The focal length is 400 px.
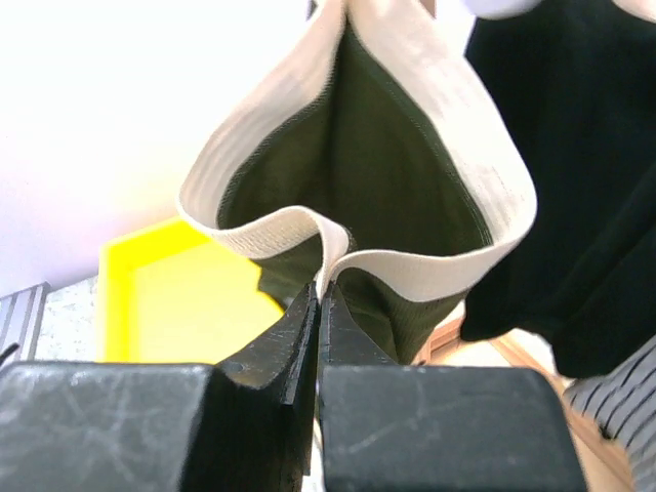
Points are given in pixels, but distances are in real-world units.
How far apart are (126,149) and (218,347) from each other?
34.6 cm

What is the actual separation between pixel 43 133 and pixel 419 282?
2.089 feet

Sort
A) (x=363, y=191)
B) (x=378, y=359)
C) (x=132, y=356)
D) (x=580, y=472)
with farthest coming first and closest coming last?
(x=132, y=356) → (x=363, y=191) → (x=378, y=359) → (x=580, y=472)

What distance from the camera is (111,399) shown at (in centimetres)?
3.2

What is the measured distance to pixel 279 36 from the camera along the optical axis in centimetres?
62.1

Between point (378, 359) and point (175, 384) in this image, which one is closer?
point (175, 384)

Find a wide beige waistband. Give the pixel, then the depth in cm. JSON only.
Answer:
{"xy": [451, 132], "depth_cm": 16.6}

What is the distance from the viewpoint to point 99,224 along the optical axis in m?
0.668

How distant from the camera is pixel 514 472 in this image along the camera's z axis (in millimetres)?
29

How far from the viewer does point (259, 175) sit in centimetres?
17.2

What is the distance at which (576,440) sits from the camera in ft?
1.233

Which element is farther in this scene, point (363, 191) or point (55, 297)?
point (55, 297)

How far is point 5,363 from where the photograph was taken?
0.542 m

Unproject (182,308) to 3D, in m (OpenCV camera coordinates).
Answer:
(-0.225, 0.094, 0.589)

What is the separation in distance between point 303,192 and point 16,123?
575mm

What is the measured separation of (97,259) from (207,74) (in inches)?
14.63

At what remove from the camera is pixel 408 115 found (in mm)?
169

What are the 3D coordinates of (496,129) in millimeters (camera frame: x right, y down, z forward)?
(64, -46, 161)
